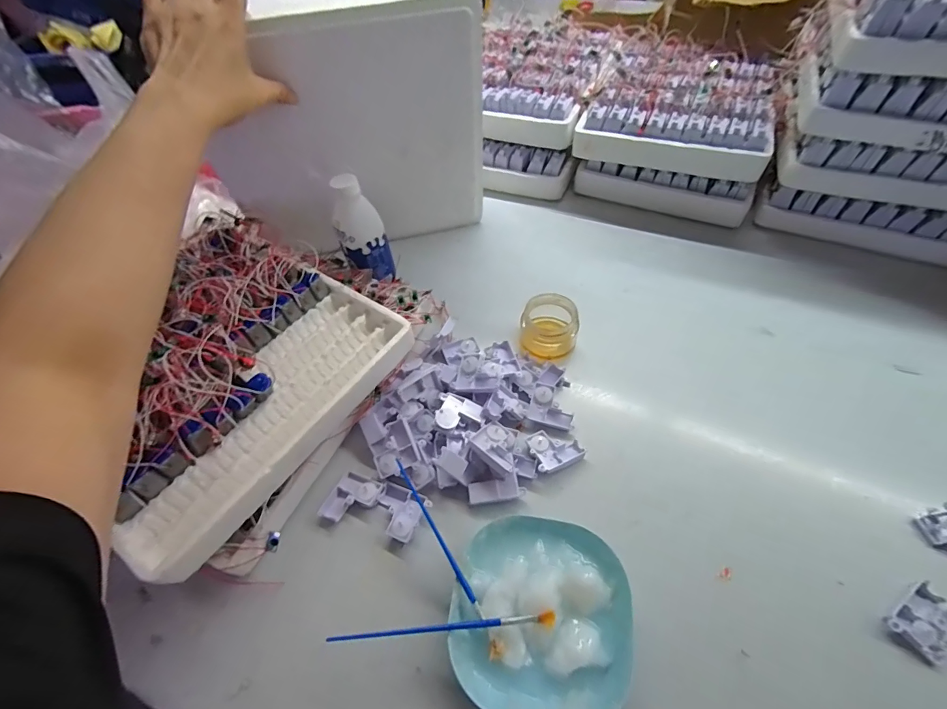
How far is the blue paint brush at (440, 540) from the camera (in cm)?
33.3
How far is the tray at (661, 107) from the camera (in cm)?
63.4
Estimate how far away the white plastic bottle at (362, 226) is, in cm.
50.3
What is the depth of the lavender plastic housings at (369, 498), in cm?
38.4
